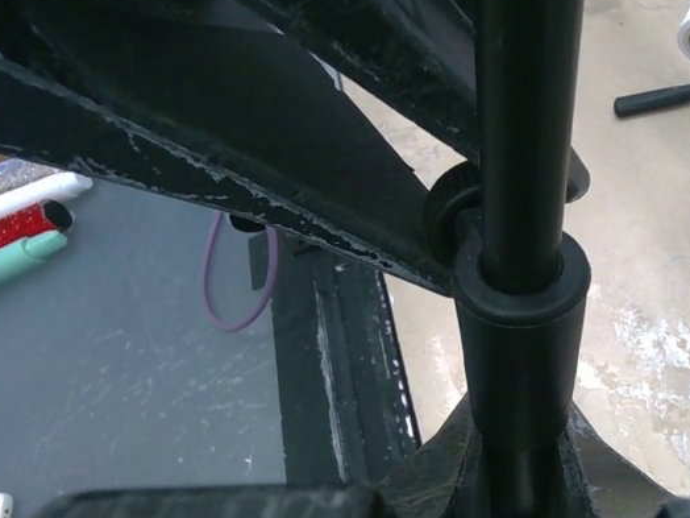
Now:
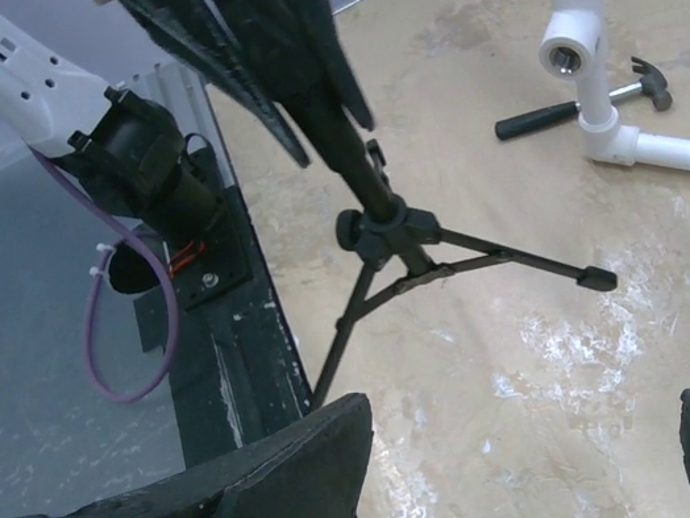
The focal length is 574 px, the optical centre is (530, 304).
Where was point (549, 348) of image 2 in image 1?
[642, 345]
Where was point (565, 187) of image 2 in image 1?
[681, 176]
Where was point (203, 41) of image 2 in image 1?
moved
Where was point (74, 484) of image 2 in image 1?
[184, 403]
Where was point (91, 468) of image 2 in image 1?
[199, 391]
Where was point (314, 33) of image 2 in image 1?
moved
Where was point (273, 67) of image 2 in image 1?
moved
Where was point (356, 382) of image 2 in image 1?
[444, 349]
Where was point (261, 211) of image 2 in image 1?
hidden
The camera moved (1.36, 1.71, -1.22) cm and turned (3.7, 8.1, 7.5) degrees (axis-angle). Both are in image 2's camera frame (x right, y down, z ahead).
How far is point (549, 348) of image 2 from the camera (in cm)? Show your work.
Match in image 1: (642, 345)
Lens distortion: small
With the camera's turn undone = (642, 345) rotated by (-3.7, -8.1, -7.5) degrees = (567, 372)
Shift in y = 372 - 348 = 24 px
Pixels from centre = 372 - 304 = 68 px
Depth = (focal length * move down - pixels from centre * move ahead) / shift = (574 * 1.71 - 68 * (-1.22)) / 24 = (981.54 - (-82.96)) / 24 = 1064.5 / 24 = 44.4 cm
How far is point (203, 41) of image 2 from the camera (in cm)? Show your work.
Match in image 1: it moved, so can't triangulate
Depth: about 17.6 cm
